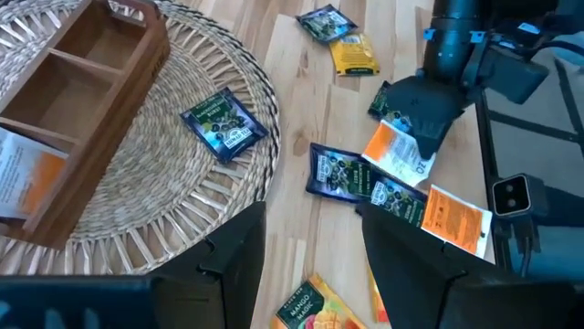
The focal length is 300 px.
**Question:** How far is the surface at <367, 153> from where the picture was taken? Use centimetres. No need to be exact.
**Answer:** Depth: 36 centimetres.

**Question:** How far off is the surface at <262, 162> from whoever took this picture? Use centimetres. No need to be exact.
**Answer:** 32 centimetres or so.

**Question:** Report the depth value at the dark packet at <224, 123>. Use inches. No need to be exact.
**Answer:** Looks like 13 inches.

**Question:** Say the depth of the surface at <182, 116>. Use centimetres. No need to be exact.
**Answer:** That's 32 centimetres.

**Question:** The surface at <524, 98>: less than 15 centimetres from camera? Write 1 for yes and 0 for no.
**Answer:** 0

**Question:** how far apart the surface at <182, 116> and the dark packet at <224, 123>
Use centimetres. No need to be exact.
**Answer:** About 5 centimetres apart.

